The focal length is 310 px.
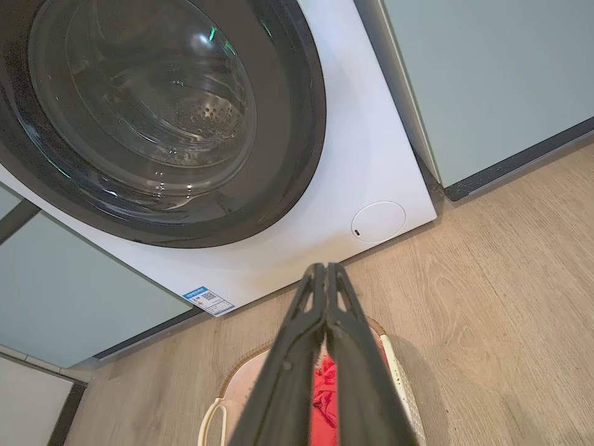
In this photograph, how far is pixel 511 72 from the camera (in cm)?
44.4

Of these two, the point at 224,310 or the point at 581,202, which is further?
the point at 224,310

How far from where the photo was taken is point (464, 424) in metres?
0.401

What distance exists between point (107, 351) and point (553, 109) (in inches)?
50.06

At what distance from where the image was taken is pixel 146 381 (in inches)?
33.97

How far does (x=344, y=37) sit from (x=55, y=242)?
644mm

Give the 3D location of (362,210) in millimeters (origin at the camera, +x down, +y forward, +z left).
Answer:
(-25, 590, -129)

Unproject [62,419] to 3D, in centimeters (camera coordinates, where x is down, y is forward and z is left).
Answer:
(59.7, 94.6, 71.5)

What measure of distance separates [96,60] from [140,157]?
0.492 ft

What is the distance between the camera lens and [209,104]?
467 millimetres

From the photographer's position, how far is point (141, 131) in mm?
495

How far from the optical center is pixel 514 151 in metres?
0.537

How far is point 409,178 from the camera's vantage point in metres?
0.547

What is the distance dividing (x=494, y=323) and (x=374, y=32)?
1.556 feet

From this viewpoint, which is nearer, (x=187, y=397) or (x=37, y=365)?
(x=187, y=397)

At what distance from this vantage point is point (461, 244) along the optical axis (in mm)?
579

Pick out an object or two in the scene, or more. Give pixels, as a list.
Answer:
- basket [396,369]

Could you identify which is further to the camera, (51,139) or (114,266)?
(114,266)
